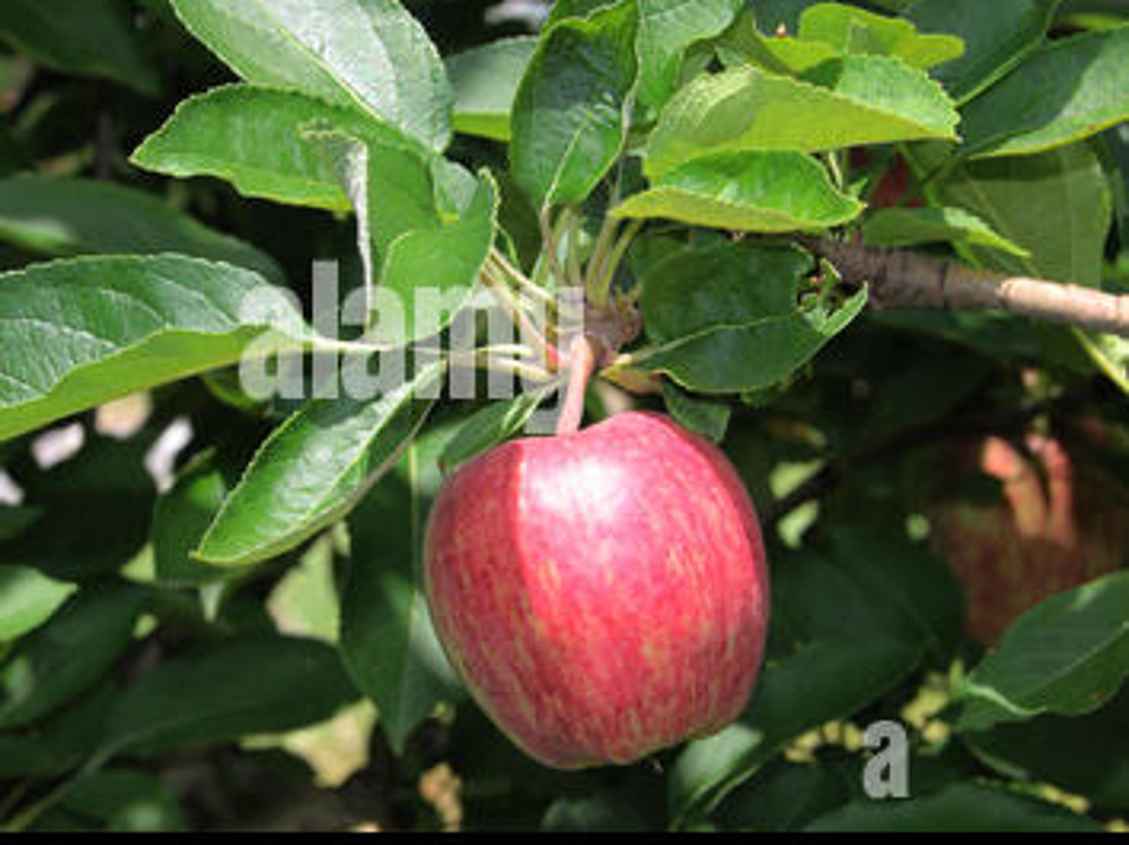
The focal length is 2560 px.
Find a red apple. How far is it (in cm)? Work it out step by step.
Position in the image: (601, 588)
Opposite edges: (499, 448), (706, 734)
Size in the image = sqrt((706 - 499)^2 + (734 - 448)^2) = 353 px
Physical size: about 7.7 cm
Distance from the camera = focal length * physical size / size in the image = 2560 * 7.7 / 353 = 55.8 cm
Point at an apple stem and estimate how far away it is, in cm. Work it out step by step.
Position in the image: (575, 387)
Opposite edges: (566, 435), (588, 339)
Size in the image = sqrt((588 - 566)^2 + (435 - 339)^2) = 98 px
Physical size: about 2.1 cm
Distance from the camera = focal length * physical size / size in the image = 2560 * 2.1 / 98 = 54.9 cm
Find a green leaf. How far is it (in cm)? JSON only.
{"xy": [49, 358], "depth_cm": 52.7}
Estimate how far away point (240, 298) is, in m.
0.529
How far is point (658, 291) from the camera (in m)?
0.567
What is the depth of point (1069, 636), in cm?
63.1
